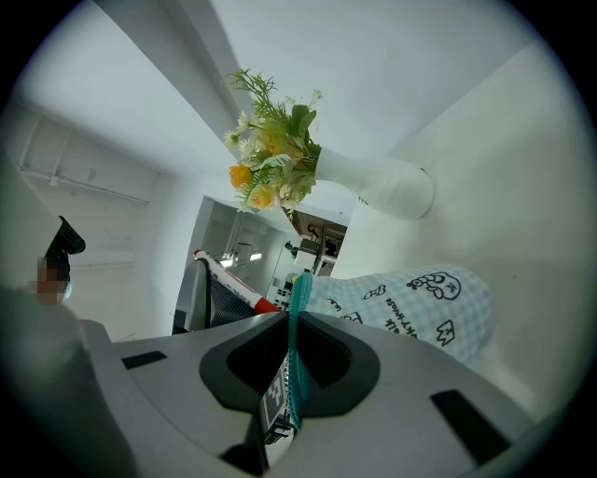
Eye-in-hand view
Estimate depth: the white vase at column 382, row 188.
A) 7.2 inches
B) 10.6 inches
A
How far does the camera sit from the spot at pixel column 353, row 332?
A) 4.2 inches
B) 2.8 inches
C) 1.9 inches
B
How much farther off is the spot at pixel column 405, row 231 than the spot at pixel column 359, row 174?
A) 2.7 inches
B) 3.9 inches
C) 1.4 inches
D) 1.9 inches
D
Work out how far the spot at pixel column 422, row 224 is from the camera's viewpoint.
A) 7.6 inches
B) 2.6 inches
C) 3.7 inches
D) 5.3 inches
A
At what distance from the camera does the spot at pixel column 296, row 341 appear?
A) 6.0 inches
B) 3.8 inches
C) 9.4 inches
B
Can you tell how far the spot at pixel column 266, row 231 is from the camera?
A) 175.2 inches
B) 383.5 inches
A
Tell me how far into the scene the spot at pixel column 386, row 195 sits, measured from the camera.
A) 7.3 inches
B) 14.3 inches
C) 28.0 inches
A
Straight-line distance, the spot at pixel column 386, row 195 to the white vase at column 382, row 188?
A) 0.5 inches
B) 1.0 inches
A
